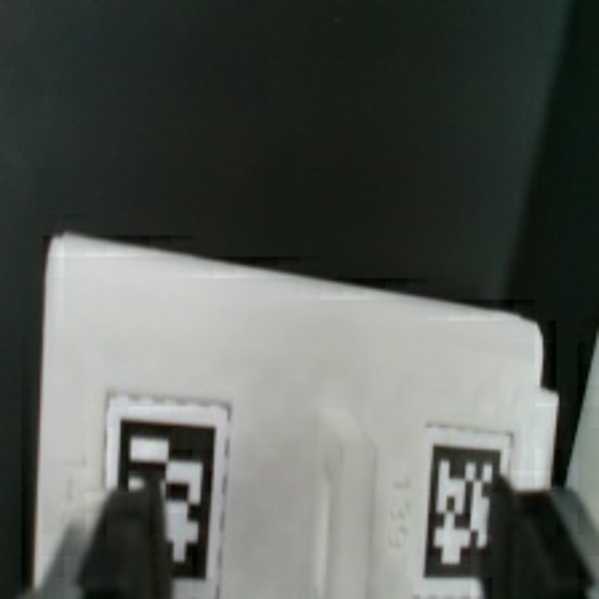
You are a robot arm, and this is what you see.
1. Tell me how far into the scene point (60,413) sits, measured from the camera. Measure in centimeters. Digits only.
9.1
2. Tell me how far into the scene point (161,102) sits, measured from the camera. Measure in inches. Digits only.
3.9
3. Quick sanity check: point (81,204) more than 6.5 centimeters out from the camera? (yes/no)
Yes
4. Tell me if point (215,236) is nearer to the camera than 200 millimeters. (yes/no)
Yes
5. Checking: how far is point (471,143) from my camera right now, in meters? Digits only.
0.117
